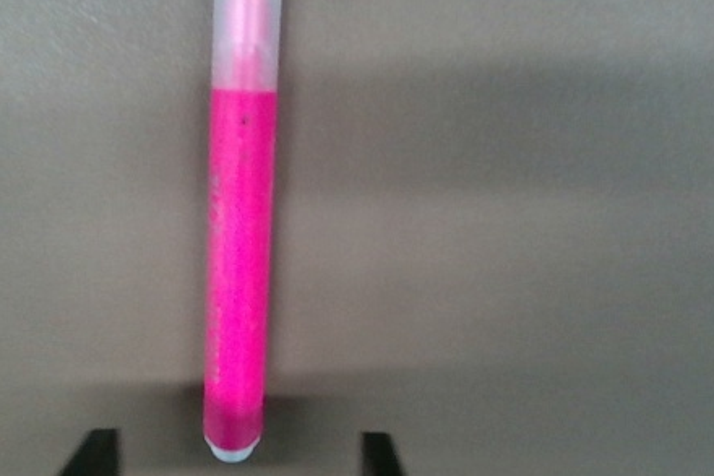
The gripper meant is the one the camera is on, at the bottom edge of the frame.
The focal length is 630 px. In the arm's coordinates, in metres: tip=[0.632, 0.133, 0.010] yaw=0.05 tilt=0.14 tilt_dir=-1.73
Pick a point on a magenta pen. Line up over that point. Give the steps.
Magenta pen: at (240, 199)
Spot straight below the gripper: (246, 456)
Error right in the image: about 0.001 m
Error up in the image: about 0.070 m
Image right, in the arm's axes = (cos(yaw), sin(yaw)) = (cos(0.05), sin(0.05)) = (0.999, 0.050)
Image up, in the arm's axes = (-sin(yaw), cos(yaw)) = (-0.050, 0.999)
Move = error right * image right + error up * image up = 0.001 * (0.999, 0.050) + 0.070 * (-0.050, 0.999) = (-0.003, 0.070) m
New position = tip + move = (0.632, 0.133) + (-0.003, 0.070) = (0.629, 0.203) m
Length of the move = sqrt((-0.003)^2 + 0.070^2) = 0.070 m
Lined up before moving (within 0.02 m)? 0.070 >= 0.02, so no
